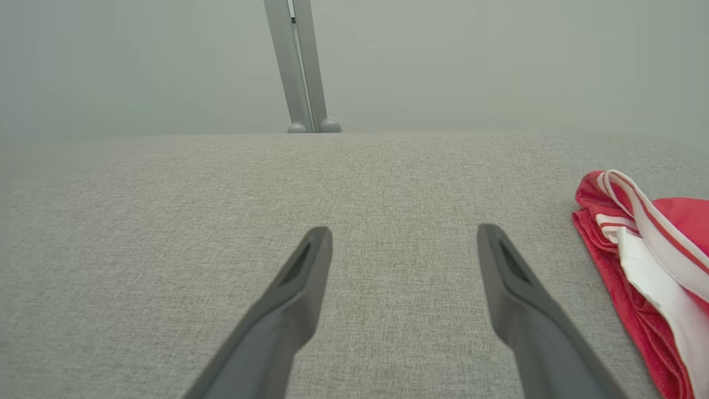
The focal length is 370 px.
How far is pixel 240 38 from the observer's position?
668mm

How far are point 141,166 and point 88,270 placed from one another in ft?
0.478

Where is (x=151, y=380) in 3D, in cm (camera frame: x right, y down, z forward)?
(-10.1, 9.0, 18.7)

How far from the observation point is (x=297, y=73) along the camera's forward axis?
0.697 metres

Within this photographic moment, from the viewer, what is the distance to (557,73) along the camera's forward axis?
0.627m

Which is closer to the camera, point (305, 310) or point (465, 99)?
point (305, 310)

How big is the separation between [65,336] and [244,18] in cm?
58.2

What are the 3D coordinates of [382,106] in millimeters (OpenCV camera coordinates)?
(55, -182, 720)

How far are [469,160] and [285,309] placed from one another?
29.2cm

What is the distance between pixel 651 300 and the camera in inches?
6.69

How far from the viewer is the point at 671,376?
0.503ft

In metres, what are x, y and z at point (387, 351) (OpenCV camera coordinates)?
(0.017, 0.078, 0.186)

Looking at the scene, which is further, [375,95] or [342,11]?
[375,95]

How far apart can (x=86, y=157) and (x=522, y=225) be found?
0.432 metres

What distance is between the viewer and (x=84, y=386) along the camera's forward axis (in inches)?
7.40

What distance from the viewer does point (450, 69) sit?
2.153 ft

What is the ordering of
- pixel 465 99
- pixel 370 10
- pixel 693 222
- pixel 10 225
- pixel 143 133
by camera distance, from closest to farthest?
pixel 693 222 → pixel 10 225 → pixel 370 10 → pixel 465 99 → pixel 143 133

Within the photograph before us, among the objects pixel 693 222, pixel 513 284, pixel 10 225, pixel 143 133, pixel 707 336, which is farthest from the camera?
pixel 143 133

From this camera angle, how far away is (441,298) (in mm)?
208

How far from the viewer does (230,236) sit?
0.875 feet

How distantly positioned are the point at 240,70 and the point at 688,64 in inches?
31.59

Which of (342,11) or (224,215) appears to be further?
(342,11)

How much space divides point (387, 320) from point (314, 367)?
0.148 ft
